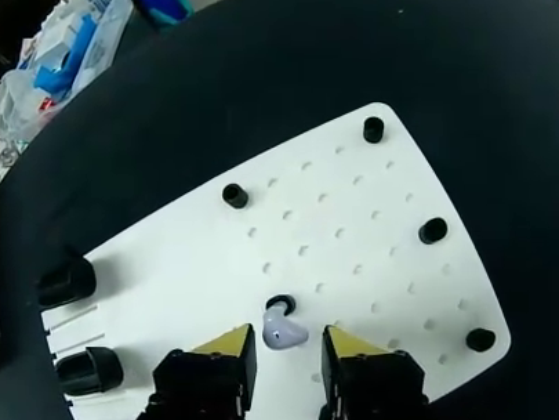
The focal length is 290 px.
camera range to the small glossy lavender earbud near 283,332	4.0 in
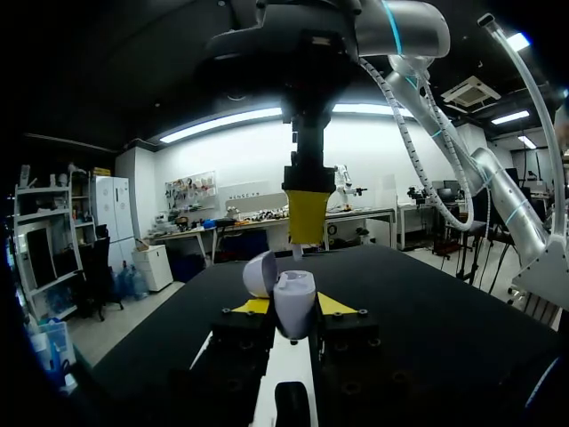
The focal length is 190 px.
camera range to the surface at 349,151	118.6 in
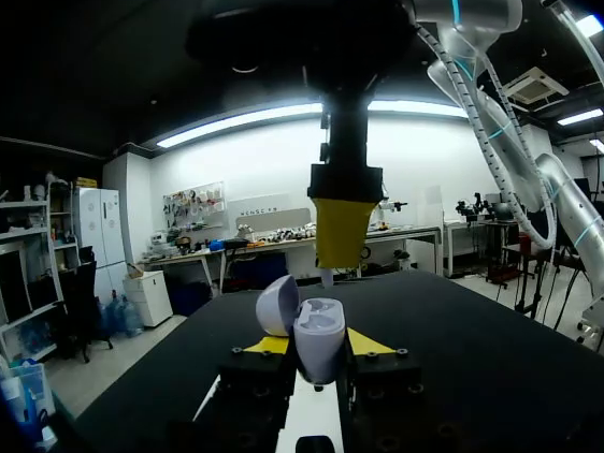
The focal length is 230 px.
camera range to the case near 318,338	3.6 in
